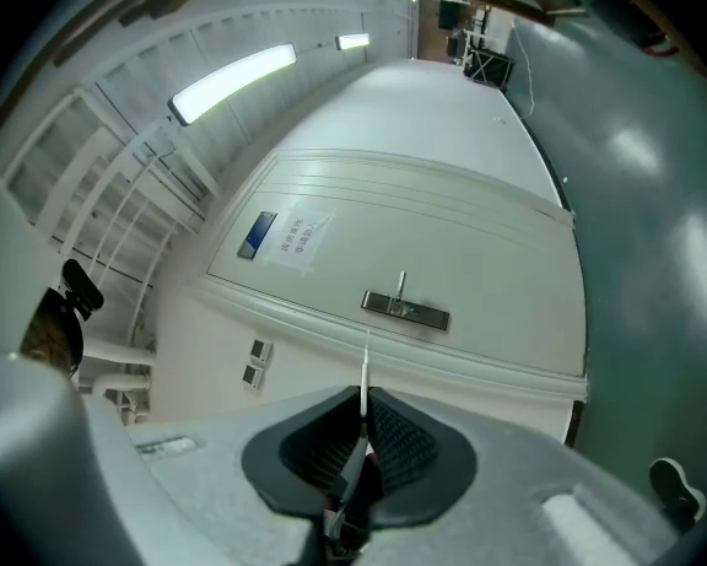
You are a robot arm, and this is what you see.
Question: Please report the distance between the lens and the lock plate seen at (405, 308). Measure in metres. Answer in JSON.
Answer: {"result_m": 0.652}

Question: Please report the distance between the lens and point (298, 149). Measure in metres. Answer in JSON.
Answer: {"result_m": 1.093}

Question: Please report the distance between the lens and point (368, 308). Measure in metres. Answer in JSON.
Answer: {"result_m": 0.674}

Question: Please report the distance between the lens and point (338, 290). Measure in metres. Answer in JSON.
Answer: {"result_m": 0.720}

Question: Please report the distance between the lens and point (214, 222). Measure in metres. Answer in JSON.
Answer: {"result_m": 0.976}

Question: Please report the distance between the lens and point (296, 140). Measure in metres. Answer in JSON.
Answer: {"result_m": 1.168}

